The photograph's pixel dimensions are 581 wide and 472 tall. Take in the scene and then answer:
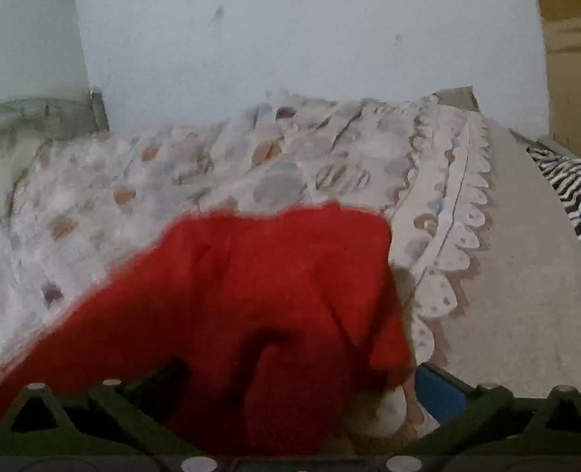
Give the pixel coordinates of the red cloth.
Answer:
(275, 295)

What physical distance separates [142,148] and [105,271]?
1.497 feet

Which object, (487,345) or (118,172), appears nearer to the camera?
(487,345)

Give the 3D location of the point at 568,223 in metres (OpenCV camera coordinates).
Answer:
(0.339, -0.029, 0.330)

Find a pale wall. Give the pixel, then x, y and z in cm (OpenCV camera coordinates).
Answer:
(298, 30), at (2.8, -90.7, 133.9)

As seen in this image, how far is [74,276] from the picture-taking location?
1.375ft

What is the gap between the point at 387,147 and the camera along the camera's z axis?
0.54m

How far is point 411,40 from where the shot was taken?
120.1 centimetres

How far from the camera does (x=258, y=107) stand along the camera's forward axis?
0.75m

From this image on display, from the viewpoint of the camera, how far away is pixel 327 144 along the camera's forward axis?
1.929 ft

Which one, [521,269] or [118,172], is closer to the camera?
[521,269]

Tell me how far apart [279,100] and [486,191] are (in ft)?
1.75

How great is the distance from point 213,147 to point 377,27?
1.00 m

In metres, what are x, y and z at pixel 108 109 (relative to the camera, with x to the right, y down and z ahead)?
(-1.110, -0.810, 1.853)

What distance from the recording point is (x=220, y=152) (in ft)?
2.21

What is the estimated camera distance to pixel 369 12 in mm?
1207

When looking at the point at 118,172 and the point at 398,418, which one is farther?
the point at 118,172

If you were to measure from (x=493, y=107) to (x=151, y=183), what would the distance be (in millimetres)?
1284

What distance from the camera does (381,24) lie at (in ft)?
3.98
